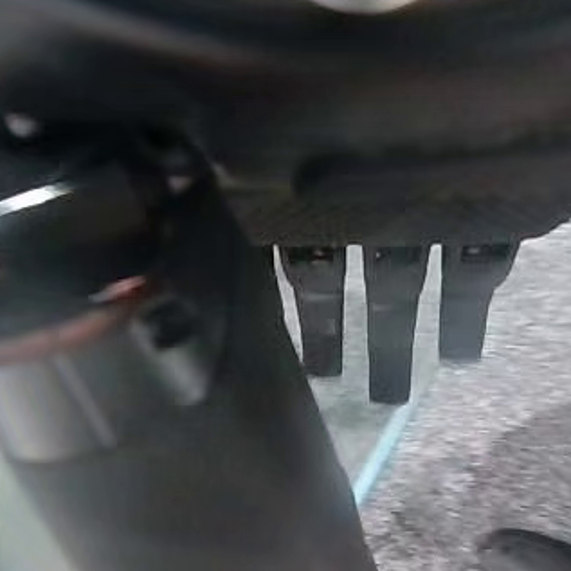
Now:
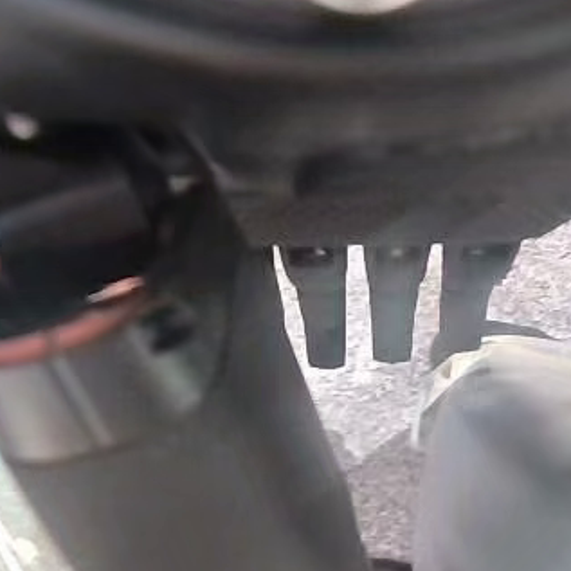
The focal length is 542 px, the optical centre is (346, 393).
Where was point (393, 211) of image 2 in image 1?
on the gripper
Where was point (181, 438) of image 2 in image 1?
on the gripper
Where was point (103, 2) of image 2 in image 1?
on the gripper
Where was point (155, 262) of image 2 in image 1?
on the gripper
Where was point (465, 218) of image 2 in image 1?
on the gripper
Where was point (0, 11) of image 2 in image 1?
on the gripper
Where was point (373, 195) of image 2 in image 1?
on the gripper
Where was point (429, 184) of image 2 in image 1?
on the gripper
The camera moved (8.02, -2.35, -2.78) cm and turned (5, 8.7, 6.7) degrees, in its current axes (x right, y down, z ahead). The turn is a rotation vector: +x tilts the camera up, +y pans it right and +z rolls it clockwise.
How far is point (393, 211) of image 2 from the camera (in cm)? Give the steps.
Same point in image 1: it moves with the camera, so can't triangulate
Depth ~ 6.9 cm
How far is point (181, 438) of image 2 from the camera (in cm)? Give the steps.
Same point in image 1: it moves with the camera, so can't triangulate
Depth ~ 6.2 cm
